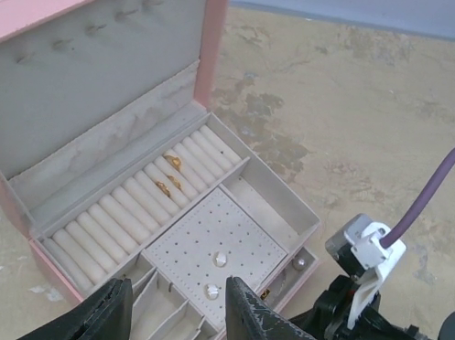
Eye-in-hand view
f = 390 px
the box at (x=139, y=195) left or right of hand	left
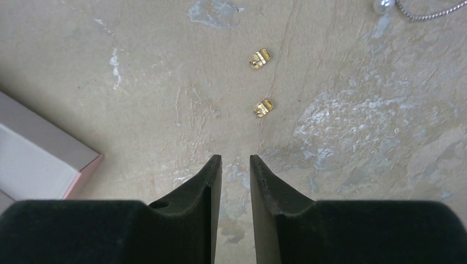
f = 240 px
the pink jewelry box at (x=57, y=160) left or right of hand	left
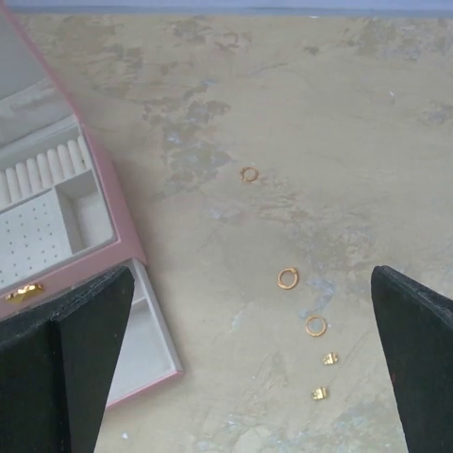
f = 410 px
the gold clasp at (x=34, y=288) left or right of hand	left
